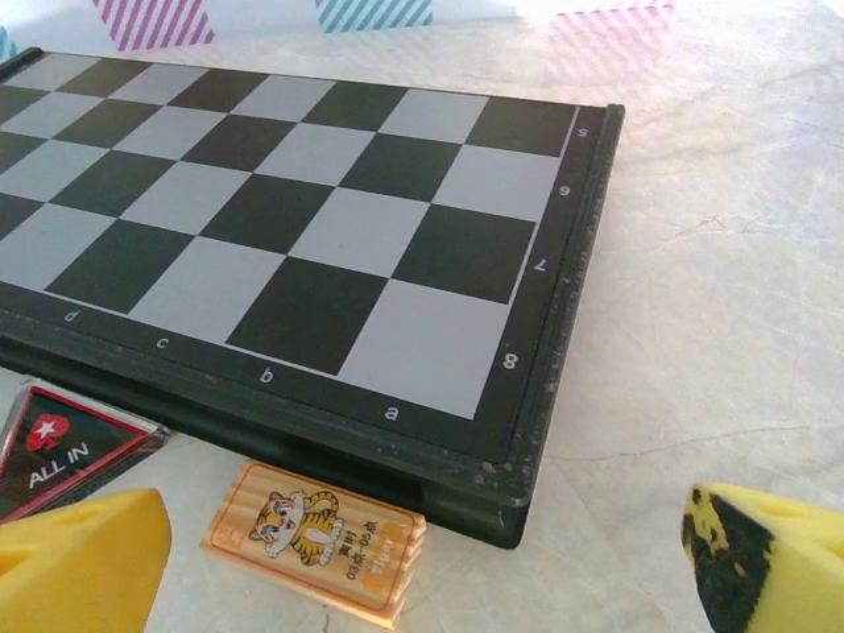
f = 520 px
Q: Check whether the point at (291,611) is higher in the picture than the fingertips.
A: No.
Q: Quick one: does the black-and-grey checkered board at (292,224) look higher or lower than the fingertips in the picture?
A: Higher.
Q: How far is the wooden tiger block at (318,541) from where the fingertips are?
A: 6.6 centimetres.
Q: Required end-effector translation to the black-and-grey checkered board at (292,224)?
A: Left: 4.8 centimetres, then up: 1.9 centimetres, then forward: 12.0 centimetres.
